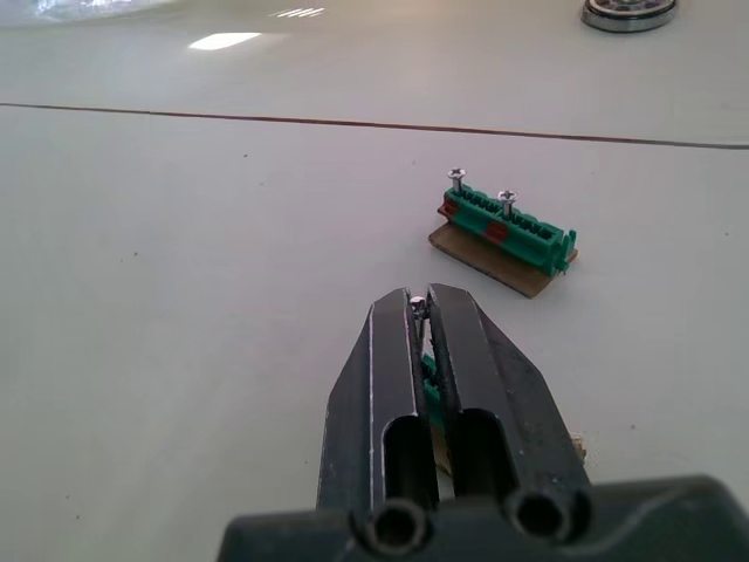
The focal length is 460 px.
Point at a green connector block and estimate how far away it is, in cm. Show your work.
Location: (536, 242)
Edge pixels: (444, 203), (570, 257)
Apparent size = √((570 - 444)² + (257 - 203)²) = 137 px
Actual size ≈ 4.8 cm
Depth = focal length × actual size / apparent size = 460 × 4.8 / 137 = 16.1 cm
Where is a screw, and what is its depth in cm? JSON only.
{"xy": [508, 198], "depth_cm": 15.3}
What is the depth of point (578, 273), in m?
0.157
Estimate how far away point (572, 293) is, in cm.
15.1
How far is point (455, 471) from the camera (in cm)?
6.5
